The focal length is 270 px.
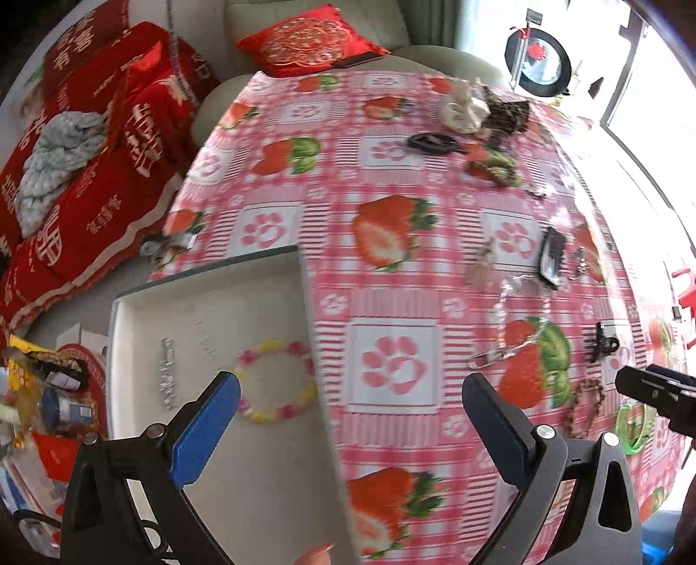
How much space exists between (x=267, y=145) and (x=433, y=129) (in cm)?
22.9

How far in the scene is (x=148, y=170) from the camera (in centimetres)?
63.3

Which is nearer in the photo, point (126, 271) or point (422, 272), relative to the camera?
point (422, 272)

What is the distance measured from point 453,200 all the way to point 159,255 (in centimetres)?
34.6

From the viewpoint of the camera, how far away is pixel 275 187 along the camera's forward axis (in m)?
0.276

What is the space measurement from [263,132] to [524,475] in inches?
17.51

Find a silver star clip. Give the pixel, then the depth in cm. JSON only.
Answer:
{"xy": [167, 378], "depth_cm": 19.1}

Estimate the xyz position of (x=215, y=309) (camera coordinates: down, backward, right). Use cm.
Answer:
(1.1, -21.6, -11.9)

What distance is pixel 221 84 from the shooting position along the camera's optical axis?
1.978 feet

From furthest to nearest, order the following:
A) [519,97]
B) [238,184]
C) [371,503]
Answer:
[519,97]
[238,184]
[371,503]

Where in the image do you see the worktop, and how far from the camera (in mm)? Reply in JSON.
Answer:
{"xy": [391, 281], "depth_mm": 222}

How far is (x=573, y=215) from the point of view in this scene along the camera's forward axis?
0.785ft

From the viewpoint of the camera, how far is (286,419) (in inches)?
7.04

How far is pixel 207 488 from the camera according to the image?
0.512 feet

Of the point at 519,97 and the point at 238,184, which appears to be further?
the point at 519,97

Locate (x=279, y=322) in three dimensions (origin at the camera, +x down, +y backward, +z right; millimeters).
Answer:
(20, -208, -57)

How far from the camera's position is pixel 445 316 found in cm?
20.6

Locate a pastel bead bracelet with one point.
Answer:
(276,383)

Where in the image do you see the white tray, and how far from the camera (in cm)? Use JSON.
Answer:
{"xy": [131, 313], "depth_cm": 21.4}

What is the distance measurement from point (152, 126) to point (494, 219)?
93.5cm

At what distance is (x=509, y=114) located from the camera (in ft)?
0.914
